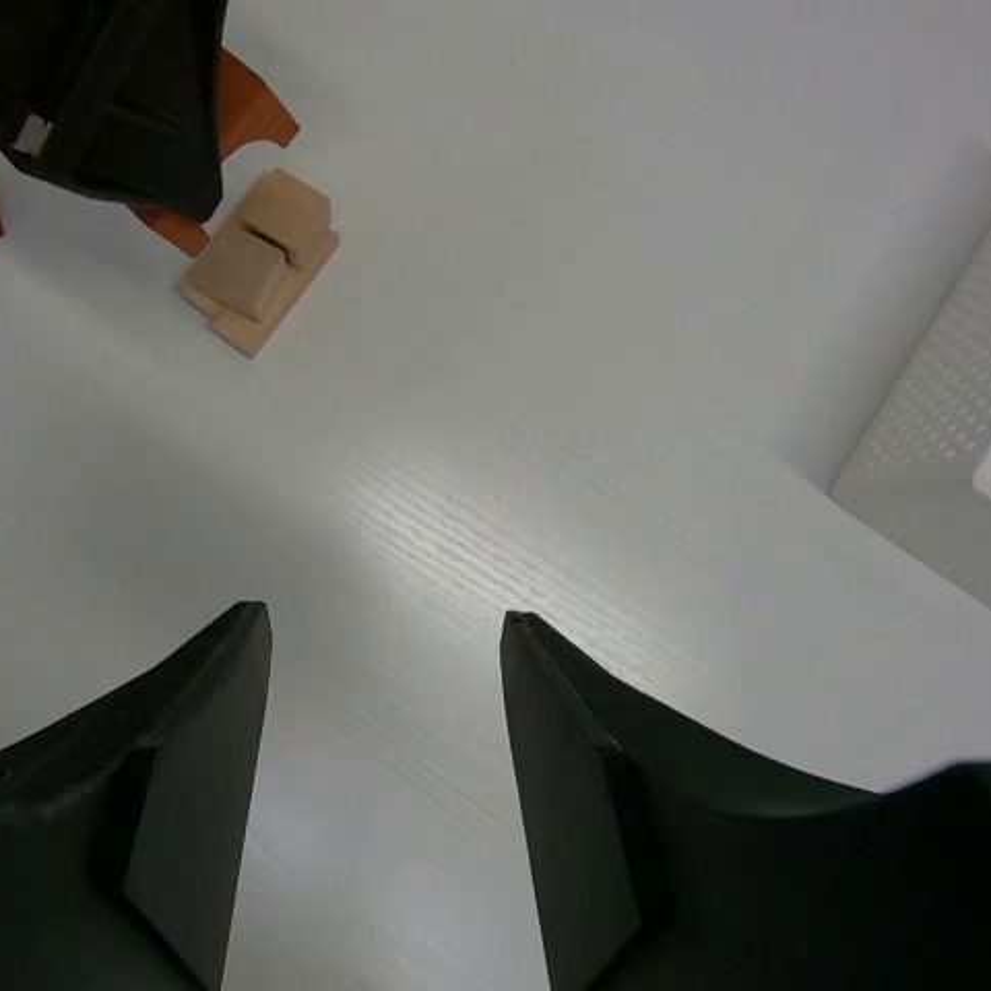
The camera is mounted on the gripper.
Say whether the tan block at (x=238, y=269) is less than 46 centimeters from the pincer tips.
Yep.
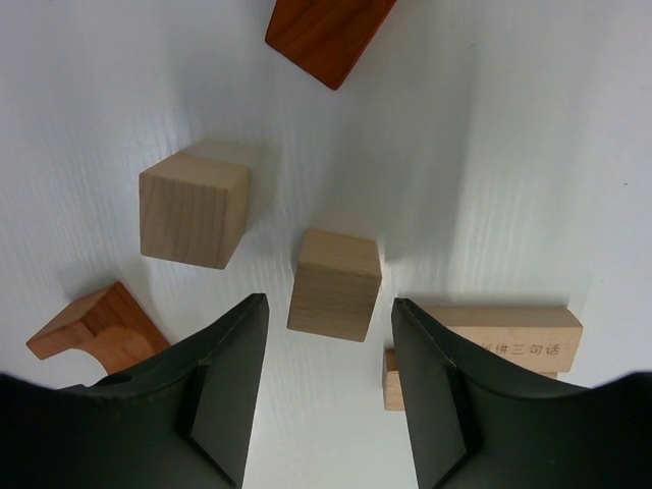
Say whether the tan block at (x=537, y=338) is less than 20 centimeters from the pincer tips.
Yep.
